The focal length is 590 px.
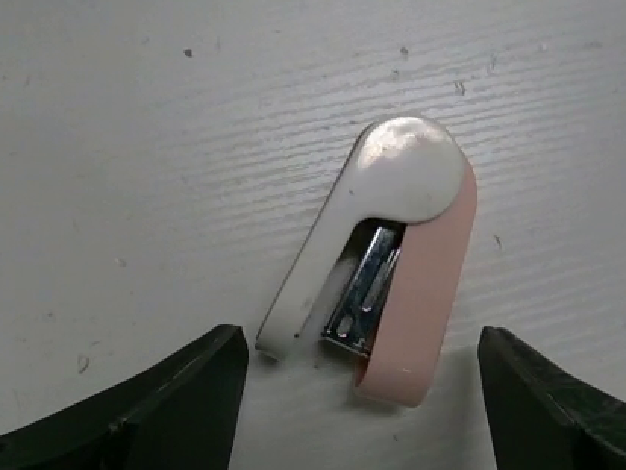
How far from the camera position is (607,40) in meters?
0.170

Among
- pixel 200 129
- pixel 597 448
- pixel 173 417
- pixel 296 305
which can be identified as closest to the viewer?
pixel 597 448

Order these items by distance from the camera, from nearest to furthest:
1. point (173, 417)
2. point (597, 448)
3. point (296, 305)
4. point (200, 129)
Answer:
point (597, 448)
point (173, 417)
point (296, 305)
point (200, 129)

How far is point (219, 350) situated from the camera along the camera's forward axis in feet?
0.426

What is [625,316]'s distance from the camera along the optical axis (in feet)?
0.520

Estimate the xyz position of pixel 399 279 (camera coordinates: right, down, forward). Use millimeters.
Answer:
(20, 11, 138)

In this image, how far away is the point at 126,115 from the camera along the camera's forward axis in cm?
16.3

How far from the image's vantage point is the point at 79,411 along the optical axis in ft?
0.310

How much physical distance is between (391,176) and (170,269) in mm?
62

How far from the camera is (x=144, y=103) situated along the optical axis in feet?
0.537

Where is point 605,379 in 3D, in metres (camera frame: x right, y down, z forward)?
(0.082, 0.040, 0.156)

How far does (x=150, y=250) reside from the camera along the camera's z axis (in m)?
0.158

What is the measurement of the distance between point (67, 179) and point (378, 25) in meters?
0.093

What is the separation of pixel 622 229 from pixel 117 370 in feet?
0.468

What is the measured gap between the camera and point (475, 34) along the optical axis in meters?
0.169

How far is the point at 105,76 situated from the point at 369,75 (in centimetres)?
7.0

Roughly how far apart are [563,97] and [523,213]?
37mm

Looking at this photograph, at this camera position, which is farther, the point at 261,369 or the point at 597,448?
the point at 261,369

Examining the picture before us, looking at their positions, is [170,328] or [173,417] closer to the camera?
[173,417]

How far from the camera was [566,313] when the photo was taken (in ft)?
0.519

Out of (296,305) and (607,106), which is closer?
(296,305)

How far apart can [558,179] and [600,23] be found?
50 millimetres

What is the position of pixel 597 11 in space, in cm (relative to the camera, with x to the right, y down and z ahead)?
(8.5, -6.7, 17.1)
